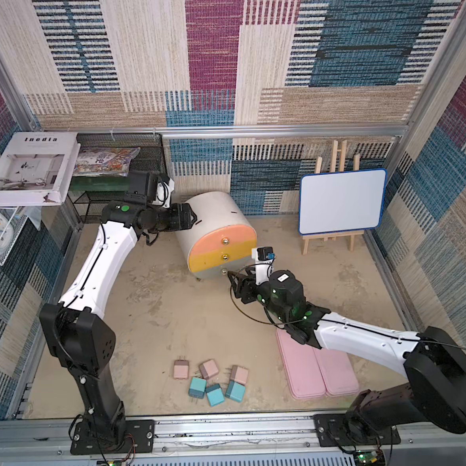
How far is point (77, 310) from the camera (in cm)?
47.3
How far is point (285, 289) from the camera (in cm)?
62.6
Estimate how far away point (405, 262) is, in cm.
102.8
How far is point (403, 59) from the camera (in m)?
0.820
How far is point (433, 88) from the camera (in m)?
0.849
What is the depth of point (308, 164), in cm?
109.7
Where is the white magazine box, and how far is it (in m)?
(40, 166), 0.772 m
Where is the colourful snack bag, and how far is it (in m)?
(90, 161), 0.857 m
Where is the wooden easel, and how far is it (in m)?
(307, 238), 1.078 m
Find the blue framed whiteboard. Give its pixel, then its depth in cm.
(329, 202), 103.0 cm
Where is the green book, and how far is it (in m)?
(90, 183), 0.973 m
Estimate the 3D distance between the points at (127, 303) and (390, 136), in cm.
103.2
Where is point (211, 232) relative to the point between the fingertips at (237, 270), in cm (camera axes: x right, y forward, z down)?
-7.3, 1.7, -10.6
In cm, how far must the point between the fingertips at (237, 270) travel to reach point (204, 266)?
13.9
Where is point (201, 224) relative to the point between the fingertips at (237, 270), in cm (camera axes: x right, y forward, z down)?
-10.2, 4.8, -13.0
